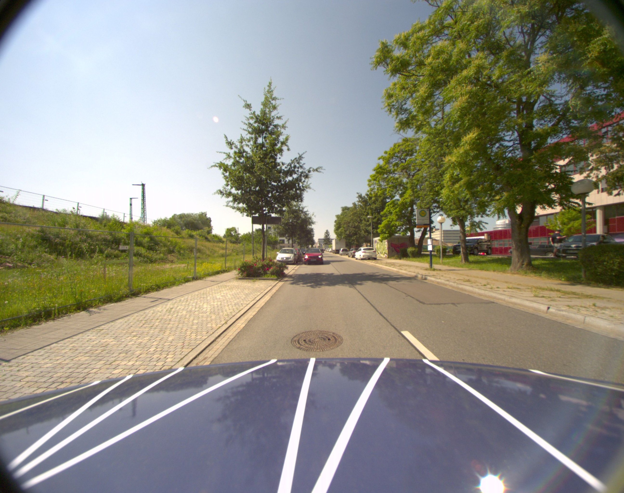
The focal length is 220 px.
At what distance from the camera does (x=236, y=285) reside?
9.88m

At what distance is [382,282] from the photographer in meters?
9.99

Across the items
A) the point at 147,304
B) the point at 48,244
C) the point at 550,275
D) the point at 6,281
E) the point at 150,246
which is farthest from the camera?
the point at 150,246

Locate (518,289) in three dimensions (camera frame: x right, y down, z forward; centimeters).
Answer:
(683, 136, 729)

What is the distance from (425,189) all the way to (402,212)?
7284mm

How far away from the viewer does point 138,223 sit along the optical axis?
33791 mm

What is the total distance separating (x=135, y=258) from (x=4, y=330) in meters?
16.9

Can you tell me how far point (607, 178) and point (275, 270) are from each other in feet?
37.3

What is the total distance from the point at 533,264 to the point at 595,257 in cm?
626

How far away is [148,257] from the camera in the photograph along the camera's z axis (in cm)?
1936

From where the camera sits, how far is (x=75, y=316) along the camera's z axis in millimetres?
5262

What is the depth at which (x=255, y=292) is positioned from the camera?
8.19 metres

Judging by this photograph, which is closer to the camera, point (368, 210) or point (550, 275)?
point (550, 275)

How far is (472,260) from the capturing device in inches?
651

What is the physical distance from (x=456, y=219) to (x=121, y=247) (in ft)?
85.7

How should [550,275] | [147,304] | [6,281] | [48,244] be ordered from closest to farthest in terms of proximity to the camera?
[147,304], [6,281], [550,275], [48,244]

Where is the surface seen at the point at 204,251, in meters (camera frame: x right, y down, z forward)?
(-15.72, 0.42, 31.61)

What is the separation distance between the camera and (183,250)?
27.0m

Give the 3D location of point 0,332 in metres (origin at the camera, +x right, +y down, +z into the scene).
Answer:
(-5.77, 1.53, 4.04)

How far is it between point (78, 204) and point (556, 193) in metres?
41.0

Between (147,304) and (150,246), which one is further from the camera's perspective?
(150,246)

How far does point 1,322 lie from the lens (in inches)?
161

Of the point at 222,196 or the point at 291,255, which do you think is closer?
the point at 222,196
